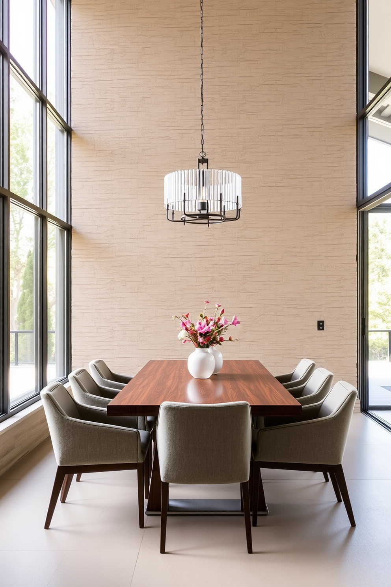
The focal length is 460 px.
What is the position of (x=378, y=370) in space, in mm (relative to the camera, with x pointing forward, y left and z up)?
(5449, -2183, -917)

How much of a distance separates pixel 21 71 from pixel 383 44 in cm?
373

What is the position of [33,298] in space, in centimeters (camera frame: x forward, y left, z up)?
(455, 161, -5)

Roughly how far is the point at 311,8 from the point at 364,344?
4.08 m

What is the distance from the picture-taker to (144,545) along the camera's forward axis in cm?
248

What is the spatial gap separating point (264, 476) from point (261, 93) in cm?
431

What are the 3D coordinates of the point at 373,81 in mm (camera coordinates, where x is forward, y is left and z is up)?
(5199, -2016, 2400)

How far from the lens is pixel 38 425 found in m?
4.30

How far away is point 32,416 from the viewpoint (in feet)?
13.5

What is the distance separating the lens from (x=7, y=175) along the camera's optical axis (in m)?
3.78

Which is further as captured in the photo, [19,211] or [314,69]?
[314,69]

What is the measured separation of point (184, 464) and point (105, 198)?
391 cm

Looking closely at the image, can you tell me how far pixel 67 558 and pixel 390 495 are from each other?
2.15 meters

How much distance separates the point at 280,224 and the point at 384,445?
8.72 ft

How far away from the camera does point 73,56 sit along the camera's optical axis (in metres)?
5.55

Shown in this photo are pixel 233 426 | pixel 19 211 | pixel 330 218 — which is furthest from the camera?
pixel 330 218

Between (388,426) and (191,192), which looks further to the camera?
(388,426)

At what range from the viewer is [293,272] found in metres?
5.47

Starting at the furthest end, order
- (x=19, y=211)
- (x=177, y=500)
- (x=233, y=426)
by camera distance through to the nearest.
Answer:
(x=19, y=211) → (x=177, y=500) → (x=233, y=426)

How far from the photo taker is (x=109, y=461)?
8.84ft

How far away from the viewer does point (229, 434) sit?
92.1 inches

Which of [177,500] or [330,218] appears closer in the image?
[177,500]

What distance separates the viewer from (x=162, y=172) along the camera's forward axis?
553 centimetres
